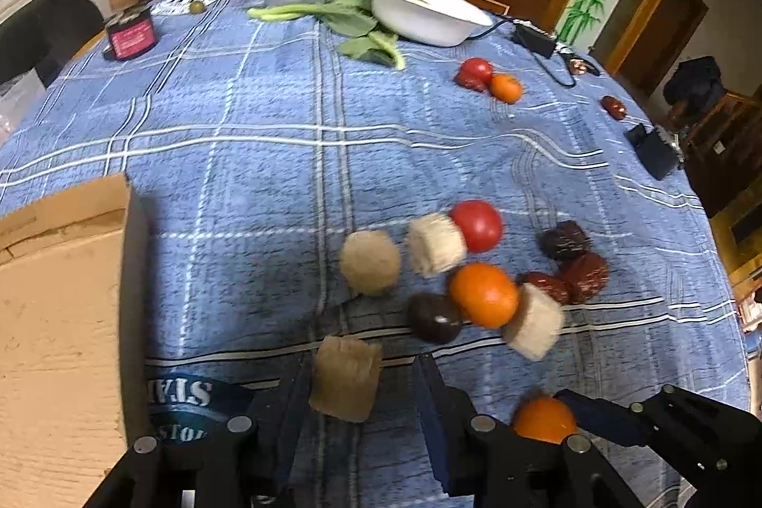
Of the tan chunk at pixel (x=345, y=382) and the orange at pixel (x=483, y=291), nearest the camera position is the tan chunk.
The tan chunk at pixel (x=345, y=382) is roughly 2.4 centimetres across.
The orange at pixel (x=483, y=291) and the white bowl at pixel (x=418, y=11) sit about 28.3 centimetres from each other.
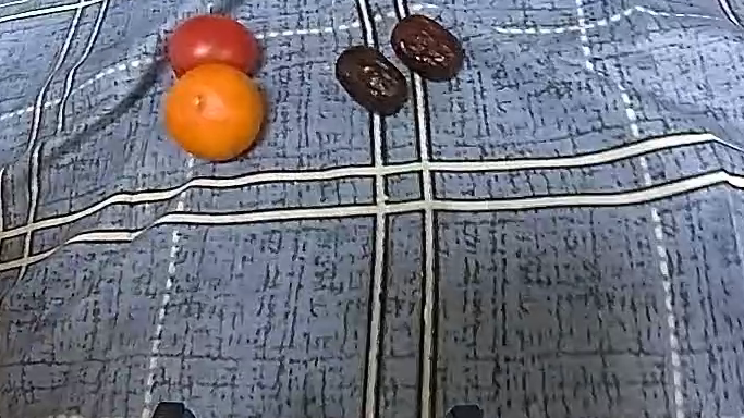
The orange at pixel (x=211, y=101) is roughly 3.5 centimetres across.
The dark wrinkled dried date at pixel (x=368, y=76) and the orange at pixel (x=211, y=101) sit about 5.4 centimetres from each other.
